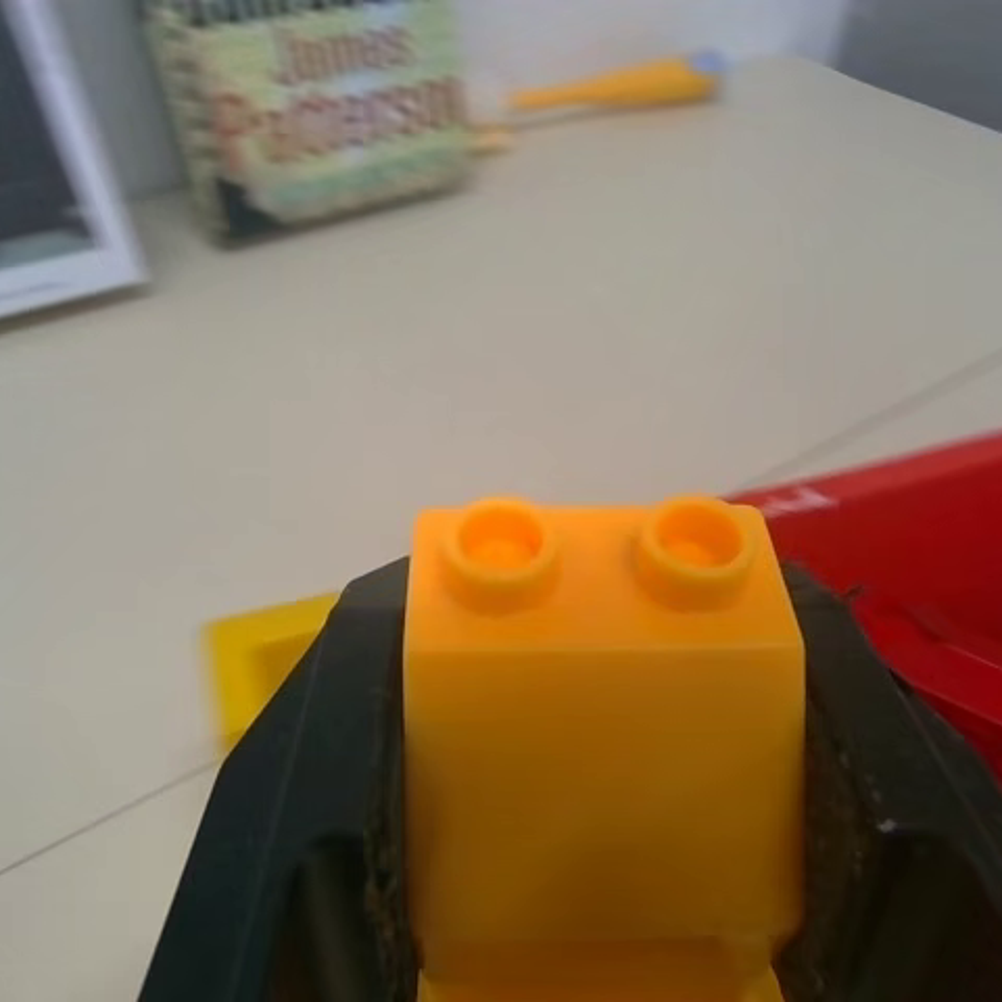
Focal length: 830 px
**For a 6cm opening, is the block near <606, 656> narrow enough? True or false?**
true

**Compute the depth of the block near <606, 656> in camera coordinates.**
The camera is 65mm from the block near <606, 656>.

